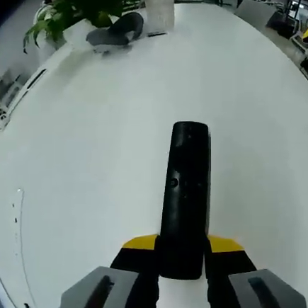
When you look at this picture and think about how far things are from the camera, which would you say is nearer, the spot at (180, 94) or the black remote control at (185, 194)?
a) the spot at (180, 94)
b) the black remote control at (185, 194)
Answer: b) the black remote control at (185, 194)
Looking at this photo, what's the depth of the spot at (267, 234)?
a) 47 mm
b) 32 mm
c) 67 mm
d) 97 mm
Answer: d) 97 mm
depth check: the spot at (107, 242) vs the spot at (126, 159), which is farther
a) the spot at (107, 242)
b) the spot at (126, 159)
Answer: b) the spot at (126, 159)
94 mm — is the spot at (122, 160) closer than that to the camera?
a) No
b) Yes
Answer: a) No
